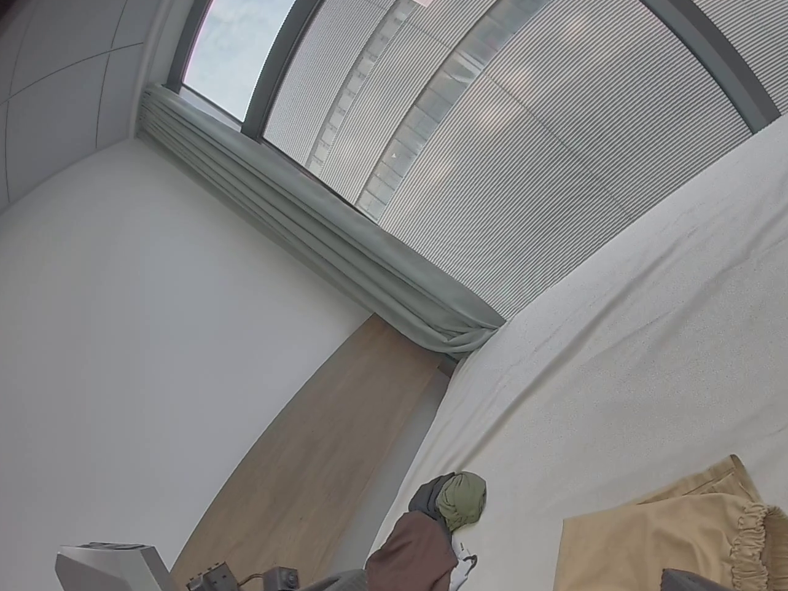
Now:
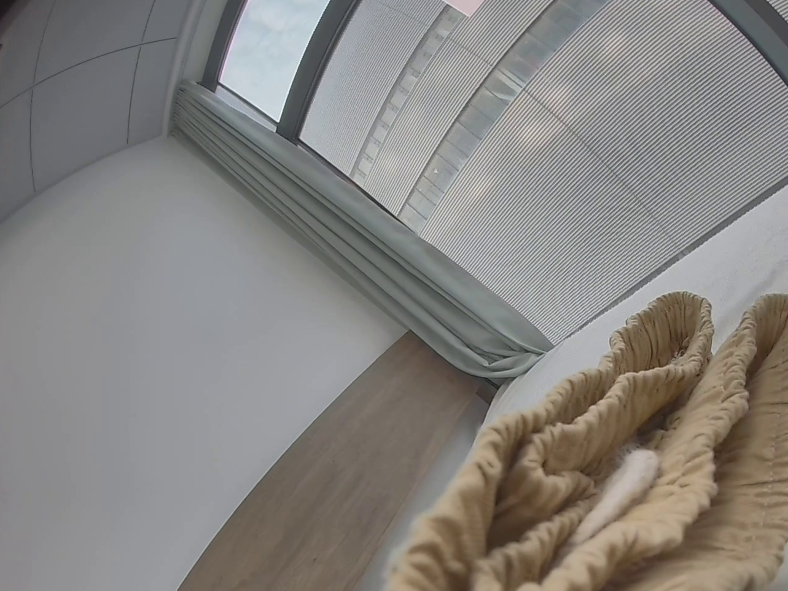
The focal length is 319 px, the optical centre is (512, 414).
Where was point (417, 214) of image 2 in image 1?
[376, 200]
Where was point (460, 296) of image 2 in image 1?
[419, 279]
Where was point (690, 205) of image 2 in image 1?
[622, 190]
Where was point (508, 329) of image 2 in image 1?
[464, 308]
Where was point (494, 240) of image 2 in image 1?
[448, 227]
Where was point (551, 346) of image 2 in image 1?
[503, 321]
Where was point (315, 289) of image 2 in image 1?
[285, 279]
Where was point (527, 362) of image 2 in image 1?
[482, 337]
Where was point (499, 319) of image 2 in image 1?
[455, 299]
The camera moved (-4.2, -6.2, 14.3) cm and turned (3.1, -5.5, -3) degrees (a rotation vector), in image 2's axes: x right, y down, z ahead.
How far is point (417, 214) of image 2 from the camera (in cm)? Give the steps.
Match in image 1: (376, 200)
Lens distortion: too large to triangulate
Depth ≈ 113.9 cm
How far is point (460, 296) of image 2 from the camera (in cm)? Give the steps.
Match in image 1: (419, 279)
Lens distortion: too large to triangulate
Depth ≈ 114.6 cm
